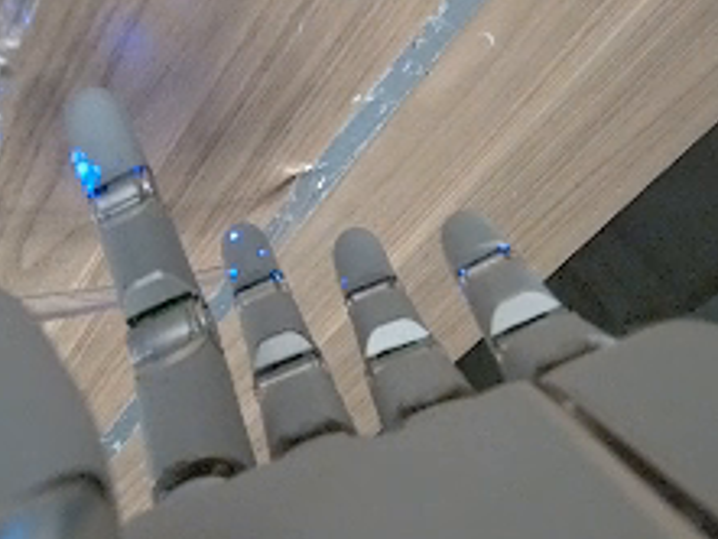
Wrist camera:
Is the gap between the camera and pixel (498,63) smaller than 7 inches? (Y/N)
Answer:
N.
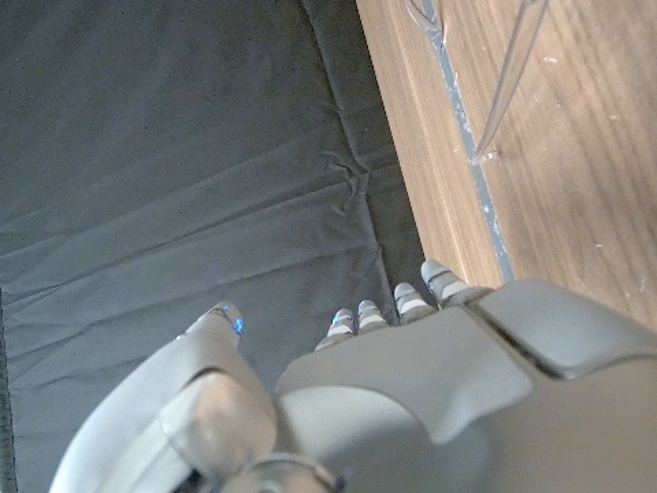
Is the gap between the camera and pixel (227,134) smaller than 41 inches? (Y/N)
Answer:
Y.
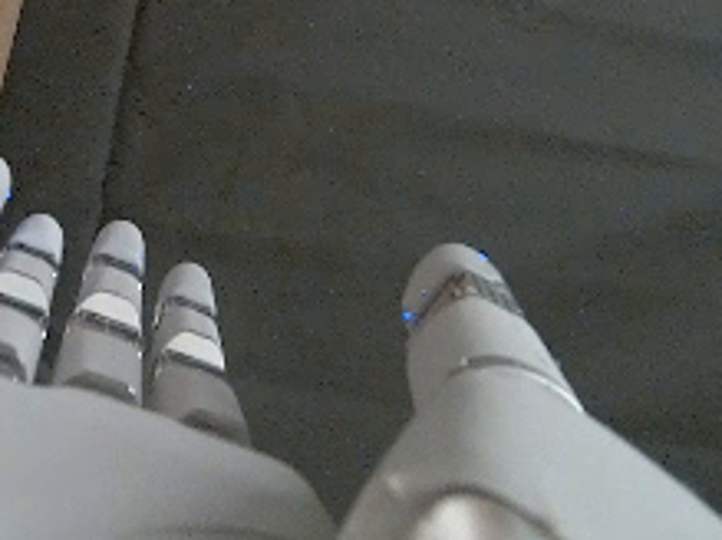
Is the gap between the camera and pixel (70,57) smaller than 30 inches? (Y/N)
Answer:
Y.
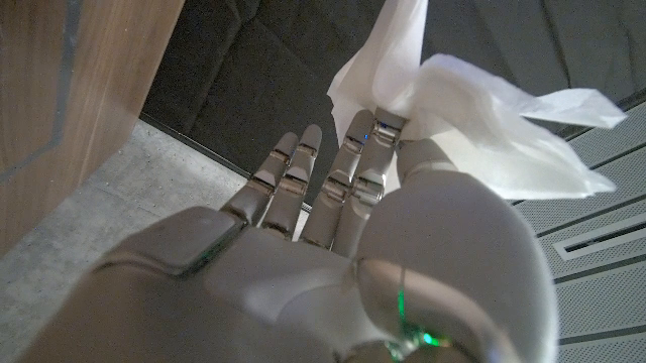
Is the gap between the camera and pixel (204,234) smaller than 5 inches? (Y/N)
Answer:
Y.
